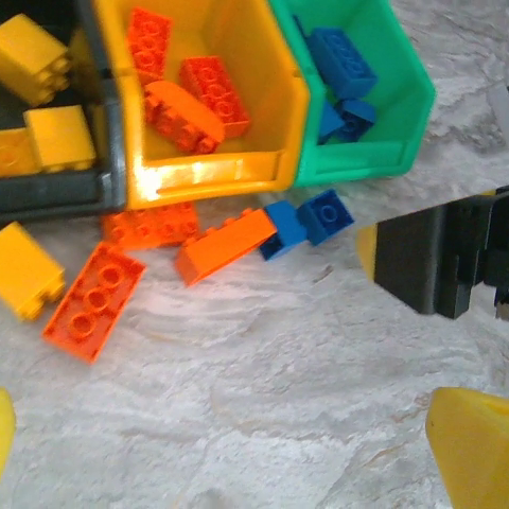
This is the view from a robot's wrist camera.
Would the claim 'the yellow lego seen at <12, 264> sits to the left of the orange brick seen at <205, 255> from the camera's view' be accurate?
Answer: yes
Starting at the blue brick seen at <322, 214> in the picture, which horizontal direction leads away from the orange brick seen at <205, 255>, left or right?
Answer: right
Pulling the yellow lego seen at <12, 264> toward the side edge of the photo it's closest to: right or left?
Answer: left
